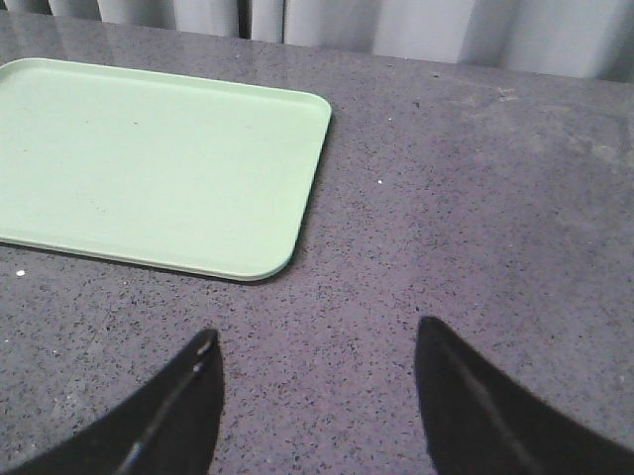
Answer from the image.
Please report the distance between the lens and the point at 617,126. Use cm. 54.1
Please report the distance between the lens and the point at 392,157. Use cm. 48.5
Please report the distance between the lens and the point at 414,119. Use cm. 53.7
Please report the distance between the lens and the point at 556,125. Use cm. 53.9
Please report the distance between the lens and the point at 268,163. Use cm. 46.5
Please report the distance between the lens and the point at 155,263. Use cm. 36.3
